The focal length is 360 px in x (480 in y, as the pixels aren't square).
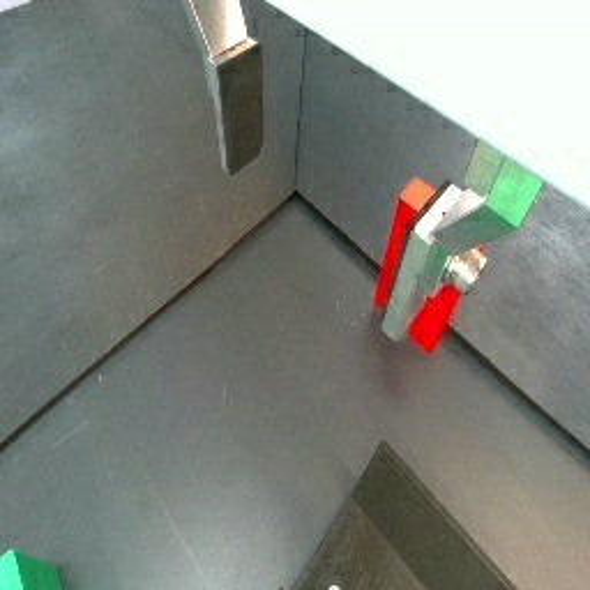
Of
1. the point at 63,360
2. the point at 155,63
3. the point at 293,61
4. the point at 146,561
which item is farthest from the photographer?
the point at 293,61

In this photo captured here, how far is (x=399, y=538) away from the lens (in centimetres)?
24.5

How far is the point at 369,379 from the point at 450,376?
7.1 centimetres

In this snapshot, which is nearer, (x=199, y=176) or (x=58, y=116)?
(x=58, y=116)

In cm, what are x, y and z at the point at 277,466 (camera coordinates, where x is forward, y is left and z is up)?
(27.9, 0.8, -9.8)

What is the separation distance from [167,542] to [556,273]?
13.26 inches

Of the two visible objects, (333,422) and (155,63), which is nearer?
(333,422)

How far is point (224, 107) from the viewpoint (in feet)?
0.487

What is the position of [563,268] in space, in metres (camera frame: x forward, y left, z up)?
(0.286, -0.220, 0.017)

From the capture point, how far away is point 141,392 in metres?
0.307

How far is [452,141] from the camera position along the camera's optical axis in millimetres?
328

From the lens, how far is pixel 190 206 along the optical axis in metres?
0.348

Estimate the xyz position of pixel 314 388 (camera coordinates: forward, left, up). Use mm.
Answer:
(311, -23, -58)

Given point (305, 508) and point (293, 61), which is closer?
point (305, 508)

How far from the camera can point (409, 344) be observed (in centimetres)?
33.1

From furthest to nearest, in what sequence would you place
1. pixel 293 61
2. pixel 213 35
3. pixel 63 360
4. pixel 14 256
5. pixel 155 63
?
pixel 293 61 → pixel 155 63 → pixel 63 360 → pixel 14 256 → pixel 213 35

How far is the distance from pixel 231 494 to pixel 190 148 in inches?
9.31

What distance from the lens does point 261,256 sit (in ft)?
1.242

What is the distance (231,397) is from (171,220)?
13.8 cm

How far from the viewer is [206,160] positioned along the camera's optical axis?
35.5 cm

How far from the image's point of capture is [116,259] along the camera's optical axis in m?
0.317

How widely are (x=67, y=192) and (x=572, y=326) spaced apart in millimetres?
414

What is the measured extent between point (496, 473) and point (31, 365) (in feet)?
1.225
